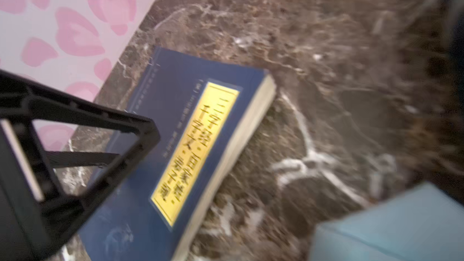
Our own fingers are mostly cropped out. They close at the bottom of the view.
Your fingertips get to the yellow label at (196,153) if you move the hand 0 inches left, 1 inch up and 2 inches forward.
